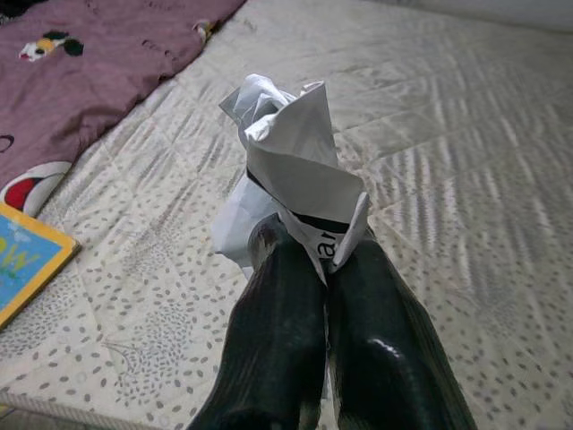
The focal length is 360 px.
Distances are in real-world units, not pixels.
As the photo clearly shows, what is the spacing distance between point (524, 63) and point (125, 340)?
3.616 ft

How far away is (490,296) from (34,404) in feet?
1.666

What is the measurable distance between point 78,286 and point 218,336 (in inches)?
6.91

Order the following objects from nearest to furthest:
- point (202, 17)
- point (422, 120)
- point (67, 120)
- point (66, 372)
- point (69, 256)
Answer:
point (66, 372) < point (69, 256) < point (67, 120) < point (422, 120) < point (202, 17)

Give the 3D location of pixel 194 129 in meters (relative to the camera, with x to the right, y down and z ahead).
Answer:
(-0.159, -0.144, 0.636)

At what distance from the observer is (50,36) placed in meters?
0.782

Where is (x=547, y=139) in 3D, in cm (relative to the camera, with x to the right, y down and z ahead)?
(51.7, -14.4, 72.1)

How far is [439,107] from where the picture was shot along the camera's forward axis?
2.493 feet

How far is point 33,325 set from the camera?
15.24 inches

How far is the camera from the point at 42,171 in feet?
1.646

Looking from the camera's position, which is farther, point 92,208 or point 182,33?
point 182,33

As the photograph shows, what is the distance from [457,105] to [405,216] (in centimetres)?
37.9

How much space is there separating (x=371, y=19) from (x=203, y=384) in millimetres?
1059

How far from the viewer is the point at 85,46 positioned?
75.8cm

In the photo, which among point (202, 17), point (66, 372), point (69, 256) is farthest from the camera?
point (202, 17)

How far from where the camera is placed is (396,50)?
0.924m

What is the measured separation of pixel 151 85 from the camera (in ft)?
2.299

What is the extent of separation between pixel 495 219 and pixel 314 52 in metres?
0.567

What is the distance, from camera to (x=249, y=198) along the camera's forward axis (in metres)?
0.096

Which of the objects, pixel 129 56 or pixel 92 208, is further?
pixel 129 56

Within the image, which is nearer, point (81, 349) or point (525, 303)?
point (81, 349)

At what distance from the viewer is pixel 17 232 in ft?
1.442

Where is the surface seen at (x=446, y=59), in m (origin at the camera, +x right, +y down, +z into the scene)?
(0.405, -0.386, 0.921)
